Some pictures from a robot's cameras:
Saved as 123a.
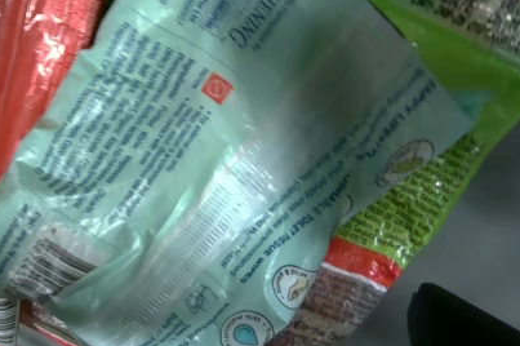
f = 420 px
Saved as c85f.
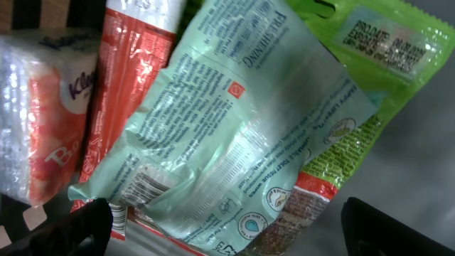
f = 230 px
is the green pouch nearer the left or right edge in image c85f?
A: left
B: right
B
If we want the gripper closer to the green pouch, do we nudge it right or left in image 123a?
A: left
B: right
B
